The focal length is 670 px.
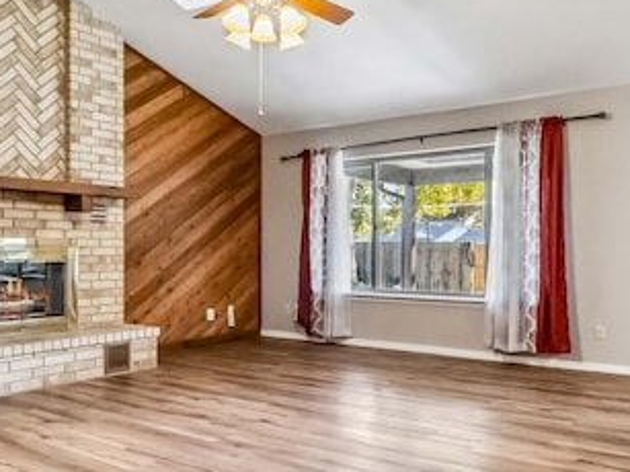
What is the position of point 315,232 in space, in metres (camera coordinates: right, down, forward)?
(0.01, -0.02, 7.12)

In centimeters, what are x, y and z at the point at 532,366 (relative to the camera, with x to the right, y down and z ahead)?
(190, 114, 570)

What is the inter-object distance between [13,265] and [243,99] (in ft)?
9.30

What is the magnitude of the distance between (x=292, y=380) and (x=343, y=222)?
2.29m

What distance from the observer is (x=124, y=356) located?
18.4ft

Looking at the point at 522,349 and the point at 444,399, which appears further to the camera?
the point at 522,349

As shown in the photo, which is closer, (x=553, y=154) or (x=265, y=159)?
(x=553, y=154)

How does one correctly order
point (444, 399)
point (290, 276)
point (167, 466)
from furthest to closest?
point (290, 276) > point (444, 399) > point (167, 466)

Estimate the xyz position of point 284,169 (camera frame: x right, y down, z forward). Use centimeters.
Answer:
(-33, -74, 769)

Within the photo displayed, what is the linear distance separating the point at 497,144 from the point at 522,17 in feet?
4.42

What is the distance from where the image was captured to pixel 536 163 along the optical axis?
570 centimetres

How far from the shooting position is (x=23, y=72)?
5527 millimetres

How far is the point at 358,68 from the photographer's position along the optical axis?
236 inches

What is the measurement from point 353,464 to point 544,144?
360 cm

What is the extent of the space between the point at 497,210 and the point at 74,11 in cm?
398

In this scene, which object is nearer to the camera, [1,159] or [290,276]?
[1,159]

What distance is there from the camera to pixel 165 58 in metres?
6.52

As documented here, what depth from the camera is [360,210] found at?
288 inches

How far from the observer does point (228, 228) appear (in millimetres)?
7418

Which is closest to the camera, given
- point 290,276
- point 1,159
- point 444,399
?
point 444,399

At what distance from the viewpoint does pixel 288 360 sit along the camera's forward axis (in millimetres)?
6178

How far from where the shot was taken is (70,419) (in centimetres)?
409

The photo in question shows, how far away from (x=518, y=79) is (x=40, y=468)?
458 centimetres
